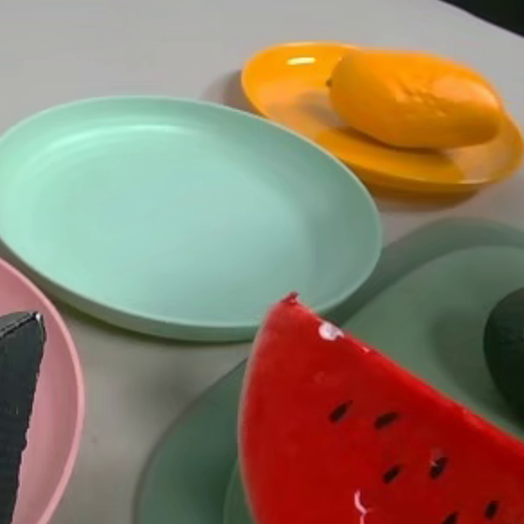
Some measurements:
<question>How far is the yellow mango located at [413, 99] from where the picture was taken, in inches? Leave out the unit.</question>
<answer>16.7</answer>
<question>Would you mind estimating how wide the yellow mango located at [413, 99] is, in inches? Leave out the unit.</question>
<answer>2.3</answer>
<question>I'd like the real length of the yellow mango located at [413, 99], please. Report lengths in inches. Leave out the unit.</question>
<answer>4.2</answer>
